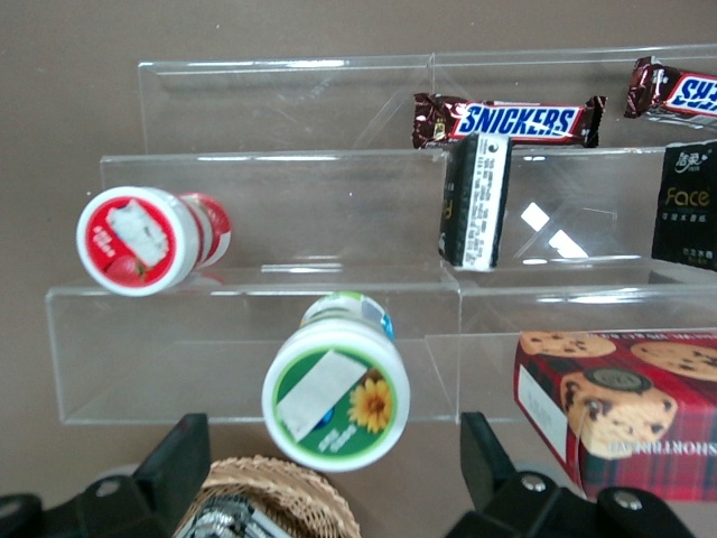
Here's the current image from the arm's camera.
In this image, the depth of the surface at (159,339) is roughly 31.7 cm.
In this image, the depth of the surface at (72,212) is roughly 37.9 cm.
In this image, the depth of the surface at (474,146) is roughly 23.1 cm.
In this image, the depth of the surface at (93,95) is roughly 36.5 cm.
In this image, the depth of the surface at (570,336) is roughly 22.6 cm.
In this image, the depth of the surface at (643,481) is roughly 16.1 cm.
